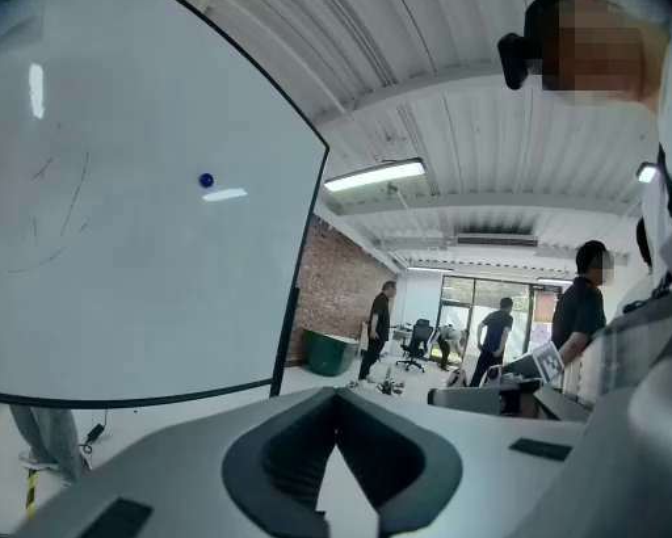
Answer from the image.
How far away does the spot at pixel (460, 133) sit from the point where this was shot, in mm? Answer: It's about 1735 mm away.
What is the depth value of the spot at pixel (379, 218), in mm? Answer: About 4249 mm.
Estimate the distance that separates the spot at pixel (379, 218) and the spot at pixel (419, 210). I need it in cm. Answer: Straight line: 106.9 cm.
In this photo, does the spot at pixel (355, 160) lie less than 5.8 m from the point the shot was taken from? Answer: Yep
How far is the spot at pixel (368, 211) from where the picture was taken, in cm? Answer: The spot at pixel (368, 211) sits about 387.9 cm away.
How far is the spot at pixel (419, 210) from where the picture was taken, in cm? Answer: About 330.9 cm.
